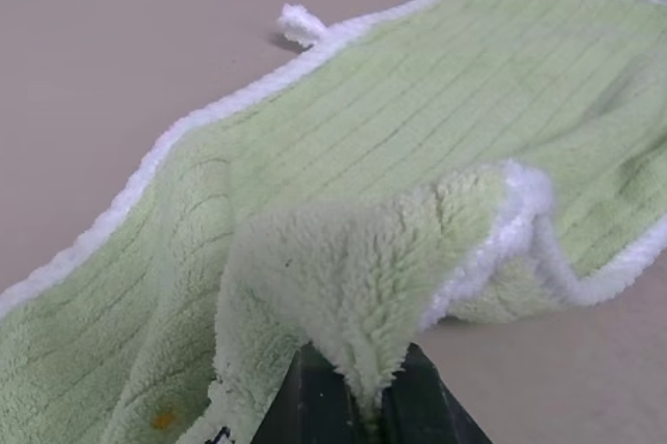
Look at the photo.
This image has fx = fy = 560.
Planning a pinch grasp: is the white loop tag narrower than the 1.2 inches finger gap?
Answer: Yes
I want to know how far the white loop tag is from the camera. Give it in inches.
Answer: In this image, the depth of the white loop tag is roughly 8.3 inches.
